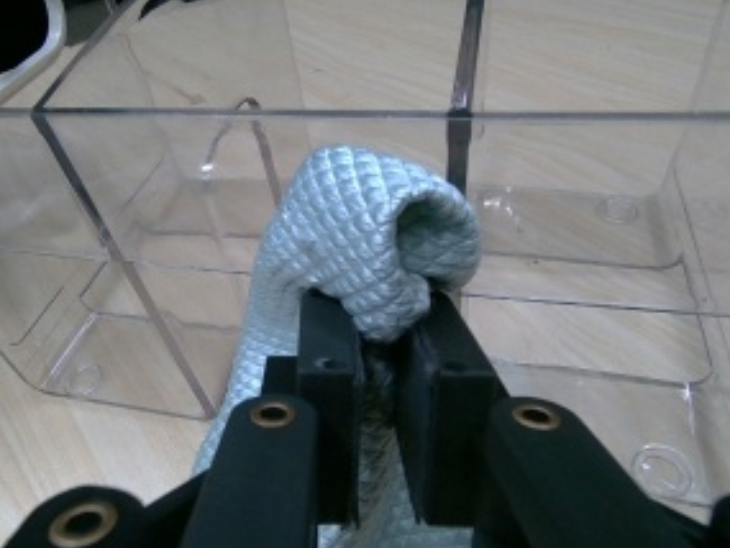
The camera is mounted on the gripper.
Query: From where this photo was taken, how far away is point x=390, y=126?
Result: Maybe 0.085 m.
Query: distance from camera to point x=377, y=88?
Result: Close to 0.363 m.
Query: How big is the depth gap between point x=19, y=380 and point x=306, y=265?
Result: 0.122 m, approximately.
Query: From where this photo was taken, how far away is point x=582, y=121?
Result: Its depth is about 0.093 m.
